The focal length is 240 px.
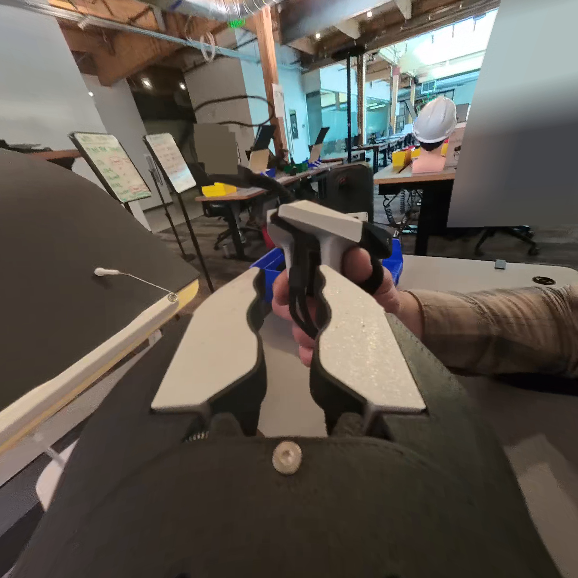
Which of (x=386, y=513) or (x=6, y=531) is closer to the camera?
(x=386, y=513)

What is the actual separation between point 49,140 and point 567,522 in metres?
5.014

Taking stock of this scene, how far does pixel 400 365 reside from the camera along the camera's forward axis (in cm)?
7.3

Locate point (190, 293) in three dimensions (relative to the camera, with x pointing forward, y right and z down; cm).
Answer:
(36.0, -14.6, 0.7)

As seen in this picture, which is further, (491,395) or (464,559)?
(491,395)

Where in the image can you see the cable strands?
(300,300)

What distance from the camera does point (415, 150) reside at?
1.892 metres

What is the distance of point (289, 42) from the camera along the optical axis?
361.5 cm

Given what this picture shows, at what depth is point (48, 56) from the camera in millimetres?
3088

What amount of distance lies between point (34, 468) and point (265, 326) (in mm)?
390

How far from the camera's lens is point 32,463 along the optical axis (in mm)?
339

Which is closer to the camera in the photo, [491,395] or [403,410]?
[403,410]

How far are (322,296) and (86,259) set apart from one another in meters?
0.336

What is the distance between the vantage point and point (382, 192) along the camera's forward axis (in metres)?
1.760

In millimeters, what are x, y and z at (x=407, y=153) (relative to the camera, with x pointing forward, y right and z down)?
(1929, 945, -1077)

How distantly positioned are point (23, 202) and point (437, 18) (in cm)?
745.6

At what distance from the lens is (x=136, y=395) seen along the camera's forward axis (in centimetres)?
6.4

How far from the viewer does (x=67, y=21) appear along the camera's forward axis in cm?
385.3

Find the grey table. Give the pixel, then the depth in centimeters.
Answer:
(469, 278), 55.4 centimeters
